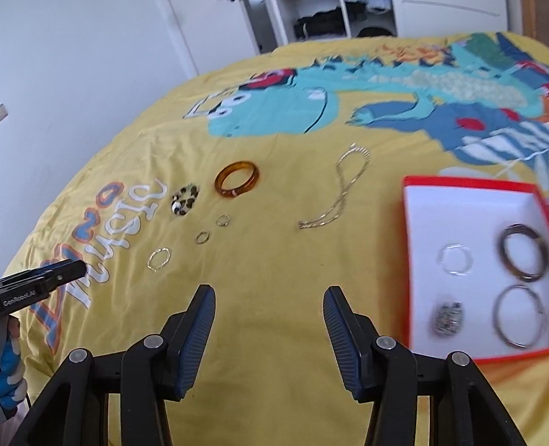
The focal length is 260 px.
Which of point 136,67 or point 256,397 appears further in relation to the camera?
point 136,67

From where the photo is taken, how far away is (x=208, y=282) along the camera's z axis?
30.0 cm

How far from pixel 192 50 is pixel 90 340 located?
2.443 meters

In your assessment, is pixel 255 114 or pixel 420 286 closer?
pixel 420 286

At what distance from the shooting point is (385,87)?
52.4cm

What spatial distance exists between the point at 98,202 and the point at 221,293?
43.6 cm

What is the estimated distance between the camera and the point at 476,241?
23.3 cm

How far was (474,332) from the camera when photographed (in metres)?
0.178

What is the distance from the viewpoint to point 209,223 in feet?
1.212

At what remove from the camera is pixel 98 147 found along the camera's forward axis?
56.36 inches

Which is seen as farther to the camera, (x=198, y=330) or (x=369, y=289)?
(x=369, y=289)

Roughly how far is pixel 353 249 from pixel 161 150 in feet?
1.660

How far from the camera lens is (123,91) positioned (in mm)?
1539

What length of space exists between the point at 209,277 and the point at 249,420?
171 millimetres

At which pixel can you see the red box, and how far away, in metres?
(476,185), 0.248 metres

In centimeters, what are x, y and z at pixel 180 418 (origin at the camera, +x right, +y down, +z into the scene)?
(-8.8, 18.5, 18.8)

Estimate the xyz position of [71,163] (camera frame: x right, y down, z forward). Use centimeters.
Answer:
(-125.0, -37.0, 124.2)

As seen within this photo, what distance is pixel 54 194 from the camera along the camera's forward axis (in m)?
1.154
